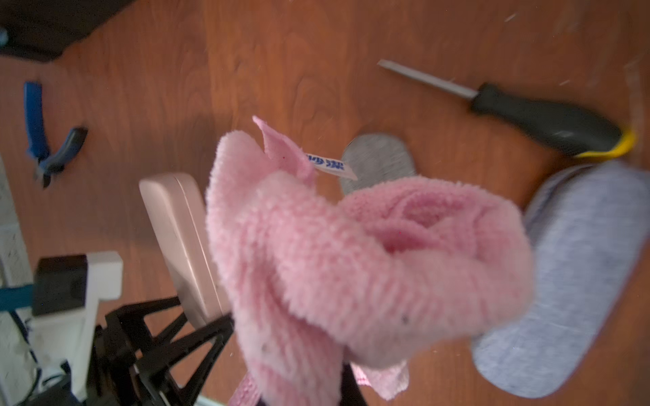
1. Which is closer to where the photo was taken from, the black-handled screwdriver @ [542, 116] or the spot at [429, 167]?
The black-handled screwdriver @ [542, 116].
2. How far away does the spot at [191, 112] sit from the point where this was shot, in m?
0.265 meters.
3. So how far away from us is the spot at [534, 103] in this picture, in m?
0.150 meters.
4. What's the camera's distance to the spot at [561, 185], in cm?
14.6 centimeters.
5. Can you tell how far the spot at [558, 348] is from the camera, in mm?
153 millimeters.
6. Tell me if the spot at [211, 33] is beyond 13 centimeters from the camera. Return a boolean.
True
